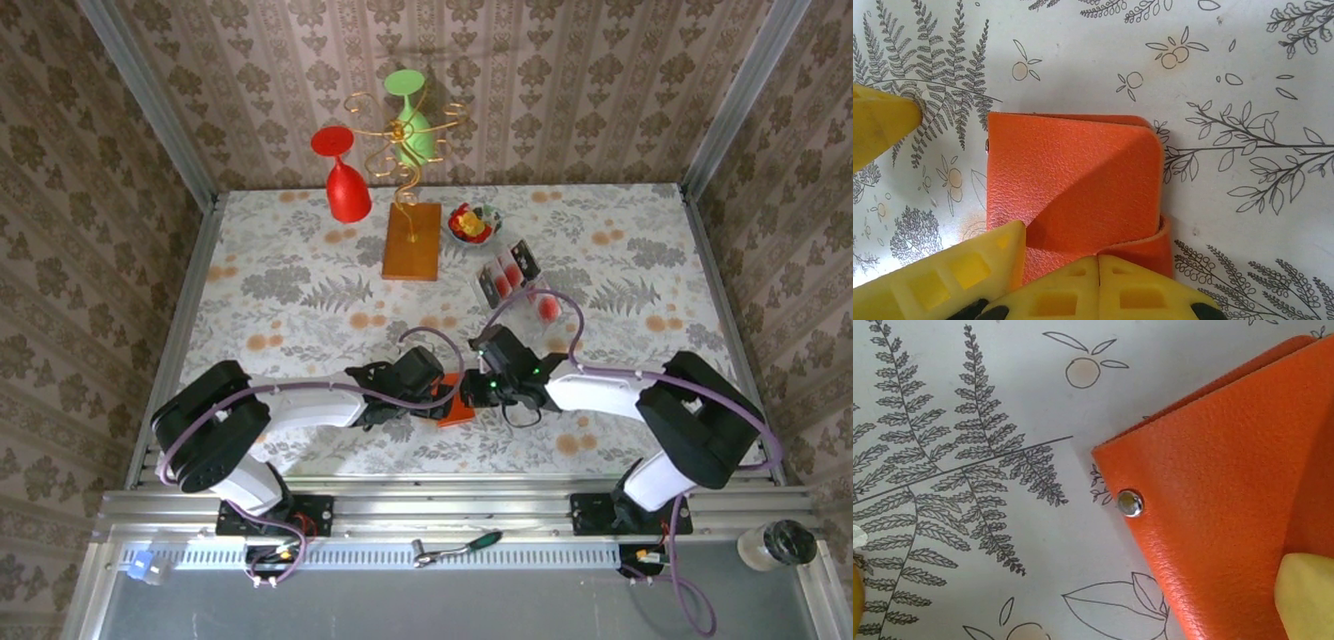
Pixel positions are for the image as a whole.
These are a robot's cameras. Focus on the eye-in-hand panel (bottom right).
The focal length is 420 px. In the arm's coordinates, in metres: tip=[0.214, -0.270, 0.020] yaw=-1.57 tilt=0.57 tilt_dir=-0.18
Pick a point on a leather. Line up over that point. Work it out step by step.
Leather: at (1249, 480)
Spot straight below the gripper: (1065, 572)
Offset right in the picture ≈ 0.040 m
Offset up in the picture ≈ 0.021 m
Picture right, in the arm's axes = (cos(yaw), sin(yaw)) = (cos(-1.57), sin(-1.57)) = (0.001, -1.000)
Picture up, in the arm's axes = (-sin(yaw), cos(yaw)) = (1.000, 0.001)
Move = offset right × picture right + offset up × picture up = 0.040 × (0.001, -1.000) + 0.021 × (1.000, 0.001) = (0.021, -0.040) m
Goal = tip + move = (0.214, -0.270) + (0.021, -0.040) = (0.235, -0.310) m
Distance to move = √(0.021² + (-0.040)²) = 0.045 m
Already lined up (within 0.02 m)? 0.045 ≥ 0.02, so no
